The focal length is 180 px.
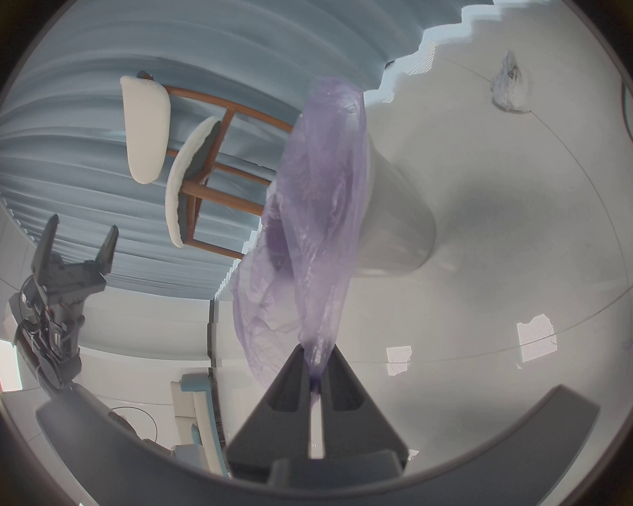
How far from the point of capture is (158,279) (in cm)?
174.5

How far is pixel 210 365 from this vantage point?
2.445m

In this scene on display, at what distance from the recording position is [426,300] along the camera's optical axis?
0.917 feet

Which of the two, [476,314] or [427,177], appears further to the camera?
[427,177]

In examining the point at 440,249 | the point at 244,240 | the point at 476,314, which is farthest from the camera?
the point at 244,240

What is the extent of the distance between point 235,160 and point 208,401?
346.8cm

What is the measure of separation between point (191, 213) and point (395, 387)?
684mm

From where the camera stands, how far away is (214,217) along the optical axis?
0.928 metres

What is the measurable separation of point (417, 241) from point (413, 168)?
201 mm

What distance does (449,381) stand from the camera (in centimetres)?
20.7

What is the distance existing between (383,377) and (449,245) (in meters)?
0.293

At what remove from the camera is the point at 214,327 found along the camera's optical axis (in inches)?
116.24

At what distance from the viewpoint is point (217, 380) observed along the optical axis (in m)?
2.628

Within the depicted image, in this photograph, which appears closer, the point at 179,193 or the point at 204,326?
the point at 179,193

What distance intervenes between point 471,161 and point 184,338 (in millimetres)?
4094

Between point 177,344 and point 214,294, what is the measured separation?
4.367ft

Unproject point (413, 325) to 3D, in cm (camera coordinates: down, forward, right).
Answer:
(13.6, 28.8, 18.1)

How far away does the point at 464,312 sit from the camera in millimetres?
220

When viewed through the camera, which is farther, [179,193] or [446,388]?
[179,193]

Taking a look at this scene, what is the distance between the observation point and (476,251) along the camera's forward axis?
0.221 meters

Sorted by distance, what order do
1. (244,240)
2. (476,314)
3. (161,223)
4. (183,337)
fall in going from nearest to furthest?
(476,314) < (161,223) < (244,240) < (183,337)

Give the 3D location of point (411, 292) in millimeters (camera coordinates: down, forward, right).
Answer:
(75, 306, 181)

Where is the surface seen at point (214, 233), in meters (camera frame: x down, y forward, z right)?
(-0.132, 1.098, -0.692)
